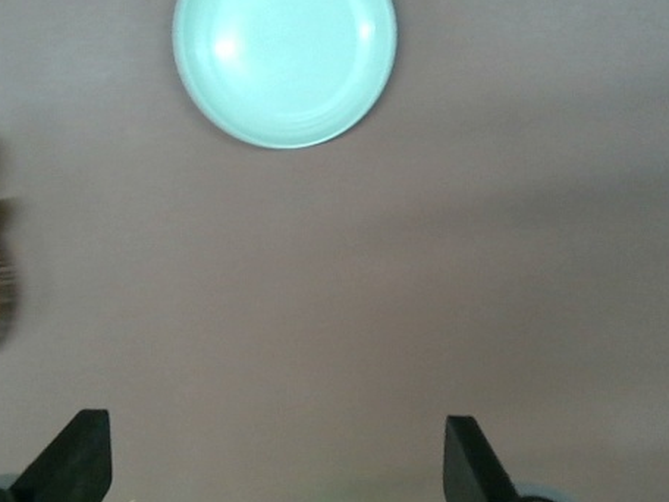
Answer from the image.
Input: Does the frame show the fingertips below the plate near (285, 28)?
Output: Yes.
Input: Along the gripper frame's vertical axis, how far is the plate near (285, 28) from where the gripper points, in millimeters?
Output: 220 mm up.
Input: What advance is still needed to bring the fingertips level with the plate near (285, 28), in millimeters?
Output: Around 390 mm.
